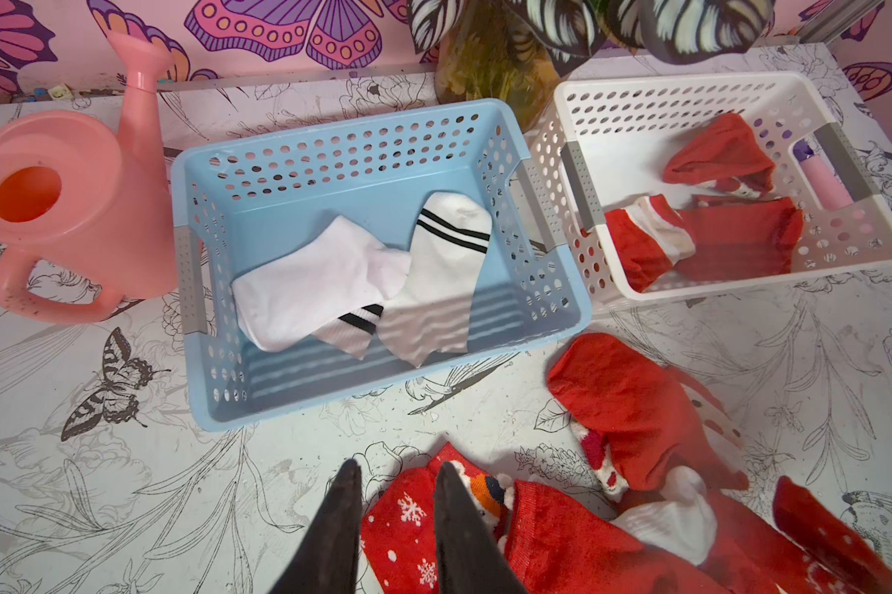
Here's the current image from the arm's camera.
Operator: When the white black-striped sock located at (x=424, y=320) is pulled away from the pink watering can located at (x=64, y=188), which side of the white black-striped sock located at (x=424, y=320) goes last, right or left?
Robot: left
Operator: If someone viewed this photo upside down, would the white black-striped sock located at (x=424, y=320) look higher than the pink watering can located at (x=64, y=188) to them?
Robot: yes
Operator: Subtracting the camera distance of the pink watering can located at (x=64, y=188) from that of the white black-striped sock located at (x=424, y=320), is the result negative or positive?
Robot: positive
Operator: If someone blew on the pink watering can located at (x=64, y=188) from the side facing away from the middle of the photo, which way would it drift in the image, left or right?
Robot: right
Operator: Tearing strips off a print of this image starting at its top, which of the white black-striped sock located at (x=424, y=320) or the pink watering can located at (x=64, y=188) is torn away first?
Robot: the pink watering can
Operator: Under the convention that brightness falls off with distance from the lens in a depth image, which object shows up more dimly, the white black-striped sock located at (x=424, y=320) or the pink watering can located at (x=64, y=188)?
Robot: the white black-striped sock
